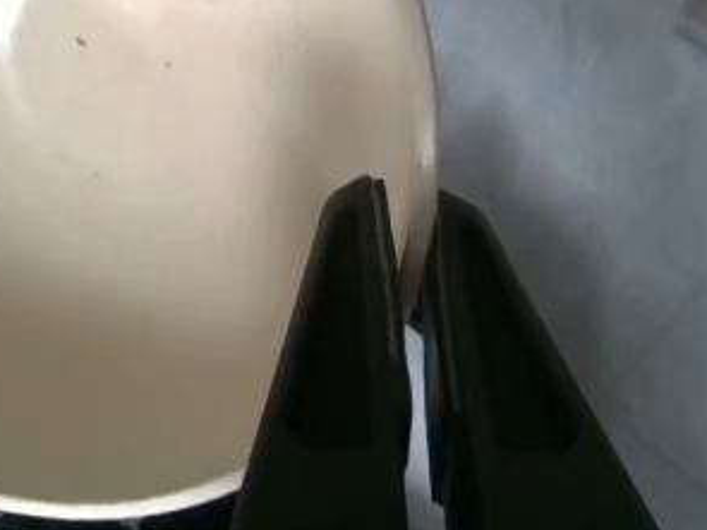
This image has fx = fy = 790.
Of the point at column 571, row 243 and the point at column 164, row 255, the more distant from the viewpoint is the point at column 571, row 243.
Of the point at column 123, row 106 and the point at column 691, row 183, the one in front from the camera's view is the point at column 123, row 106.
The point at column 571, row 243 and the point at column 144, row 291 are 20.2 in apart.
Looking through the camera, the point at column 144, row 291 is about 7.6 in away.
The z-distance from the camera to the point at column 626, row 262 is 25.0 in.
